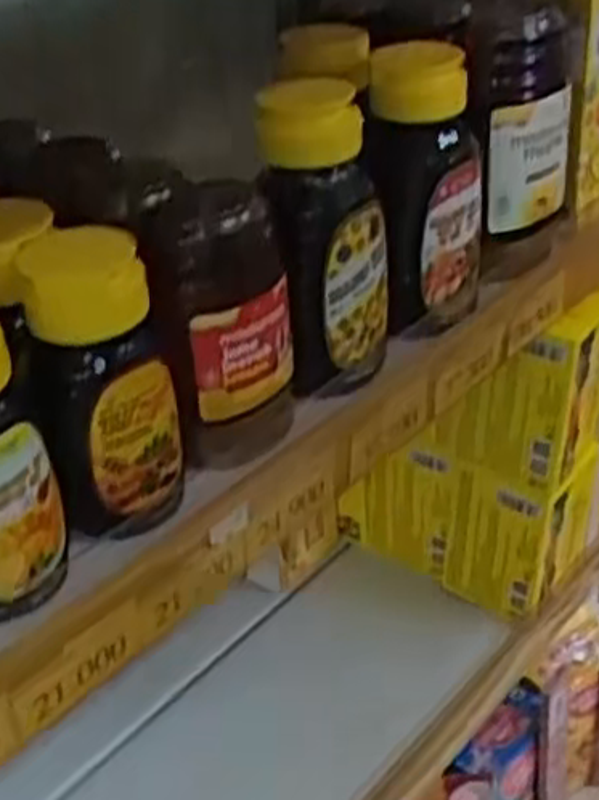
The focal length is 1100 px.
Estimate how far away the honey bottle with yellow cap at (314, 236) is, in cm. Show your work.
Edge pixels: (304, 77), (355, 389)
True size ≈ 12.4 cm
Apparent size = √((355 − 304)² + (389 − 77)²) = 316 px
Depth = focal length × true size / apparent size = 1100 × 12.4 / 316 = 43.2 cm
